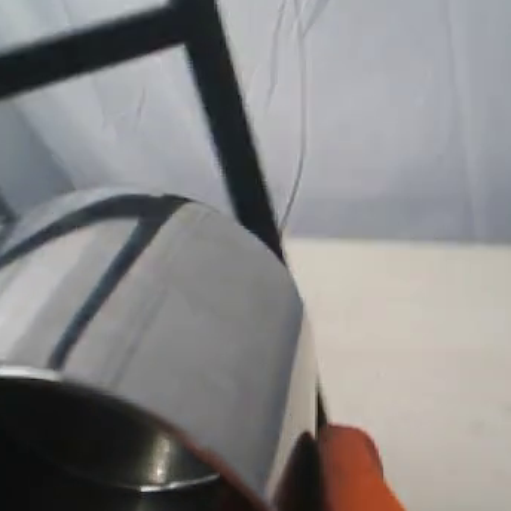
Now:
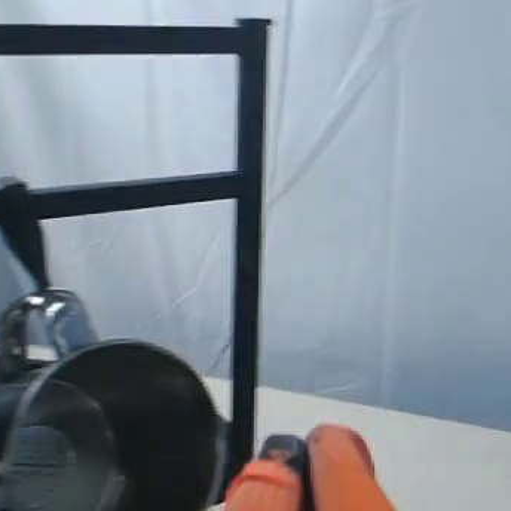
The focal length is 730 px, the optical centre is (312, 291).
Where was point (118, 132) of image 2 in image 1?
out of view
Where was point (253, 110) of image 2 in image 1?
out of view
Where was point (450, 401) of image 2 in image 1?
out of view
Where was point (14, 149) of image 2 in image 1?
[6, 15]
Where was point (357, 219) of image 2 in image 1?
[414, 22]
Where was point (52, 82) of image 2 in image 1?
out of view
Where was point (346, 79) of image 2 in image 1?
out of view
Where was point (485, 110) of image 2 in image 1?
out of view
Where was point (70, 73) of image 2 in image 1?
out of view
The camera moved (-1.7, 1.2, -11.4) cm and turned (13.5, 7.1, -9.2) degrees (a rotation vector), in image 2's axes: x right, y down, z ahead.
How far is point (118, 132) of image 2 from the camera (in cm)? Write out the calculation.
In image 1: out of view, so can't triangulate
Estimated depth ≈ 83.0 cm
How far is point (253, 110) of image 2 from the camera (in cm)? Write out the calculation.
In image 1: out of view, so can't triangulate
Estimated depth ≈ 29.2 cm
